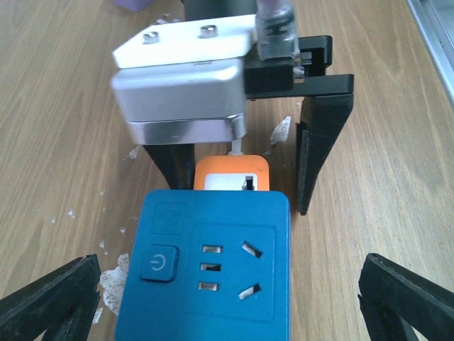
Distance from the claw tips to the socket at (223, 290) is estimated at 6 millimetres.
